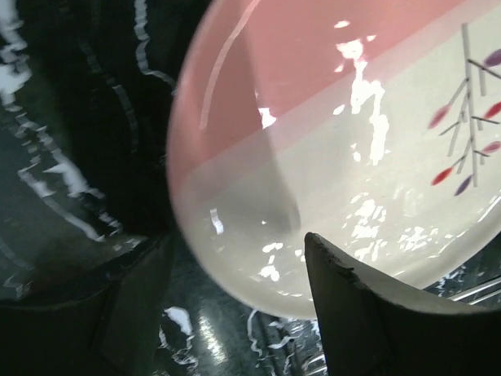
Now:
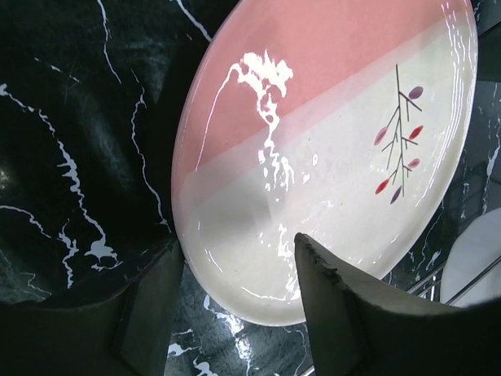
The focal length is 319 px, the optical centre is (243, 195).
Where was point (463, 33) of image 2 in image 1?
out of view
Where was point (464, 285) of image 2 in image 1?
out of view
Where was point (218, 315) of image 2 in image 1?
hidden
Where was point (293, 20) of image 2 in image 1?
out of view
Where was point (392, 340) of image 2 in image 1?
on the gripper
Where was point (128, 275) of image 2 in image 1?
on the gripper
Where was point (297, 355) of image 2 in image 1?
hidden
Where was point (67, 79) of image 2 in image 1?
moved
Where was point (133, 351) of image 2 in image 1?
on the gripper
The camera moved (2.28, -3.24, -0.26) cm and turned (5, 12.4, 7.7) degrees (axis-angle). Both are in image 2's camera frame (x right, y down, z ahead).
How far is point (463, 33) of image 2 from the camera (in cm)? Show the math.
Match in image 1: out of view, so can't triangulate
Depth by eye: about 17.9 cm
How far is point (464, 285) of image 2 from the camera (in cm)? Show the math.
Match in image 1: out of view, so can't triangulate
Depth by eye: about 23.5 cm
